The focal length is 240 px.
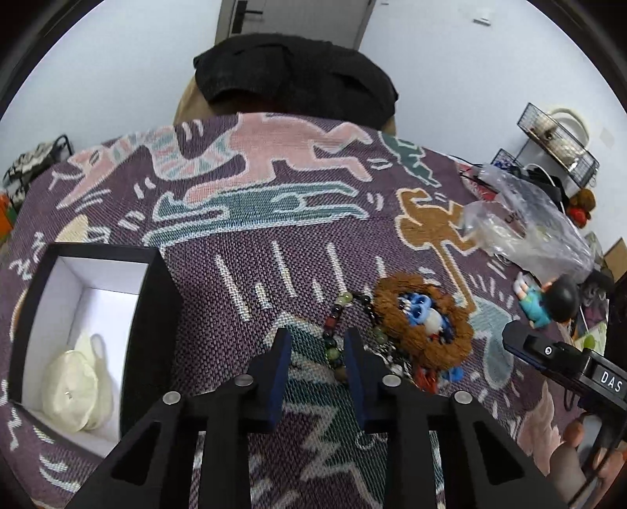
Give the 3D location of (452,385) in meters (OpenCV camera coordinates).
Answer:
(0.115, 0.095, 0.162)

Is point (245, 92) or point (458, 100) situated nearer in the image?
point (245, 92)

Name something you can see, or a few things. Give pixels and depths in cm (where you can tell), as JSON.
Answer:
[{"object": "cream pouch", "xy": [73, 388]}, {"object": "crumpled clear plastic bag", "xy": [521, 223]}, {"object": "black garment", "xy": [294, 74], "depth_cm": 38.8}, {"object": "open black box", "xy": [157, 298], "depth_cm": 10.9}]

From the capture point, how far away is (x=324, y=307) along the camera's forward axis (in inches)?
7.07

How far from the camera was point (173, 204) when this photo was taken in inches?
7.95

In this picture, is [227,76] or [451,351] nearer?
[451,351]

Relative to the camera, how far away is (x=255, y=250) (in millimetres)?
194

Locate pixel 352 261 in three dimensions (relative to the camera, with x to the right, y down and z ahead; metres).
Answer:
(0.033, -0.009, 0.211)

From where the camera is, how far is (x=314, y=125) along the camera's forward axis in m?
0.30

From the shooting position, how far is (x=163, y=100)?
2.348 ft

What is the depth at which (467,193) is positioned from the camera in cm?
37.3

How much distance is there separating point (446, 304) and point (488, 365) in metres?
0.09

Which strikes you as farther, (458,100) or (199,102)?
(458,100)

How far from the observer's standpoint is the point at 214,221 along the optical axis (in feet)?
0.66

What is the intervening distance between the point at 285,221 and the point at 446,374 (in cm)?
19.4

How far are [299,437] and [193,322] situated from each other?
0.338 feet

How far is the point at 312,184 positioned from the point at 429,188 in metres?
0.20

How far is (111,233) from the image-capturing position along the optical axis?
0.17m
